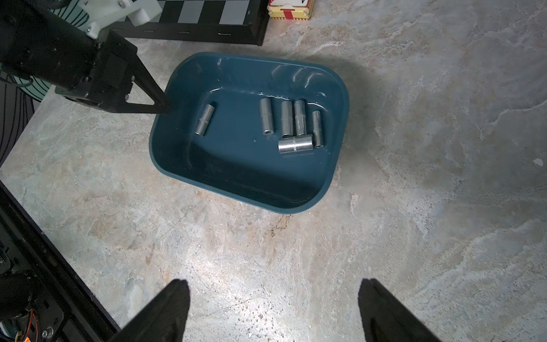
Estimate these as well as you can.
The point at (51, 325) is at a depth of 333 mm.
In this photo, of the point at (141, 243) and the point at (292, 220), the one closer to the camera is the point at (292, 220).
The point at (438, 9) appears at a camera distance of 285 mm.
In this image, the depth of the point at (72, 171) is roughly 385 mm.
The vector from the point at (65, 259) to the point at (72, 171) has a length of 142 mm.
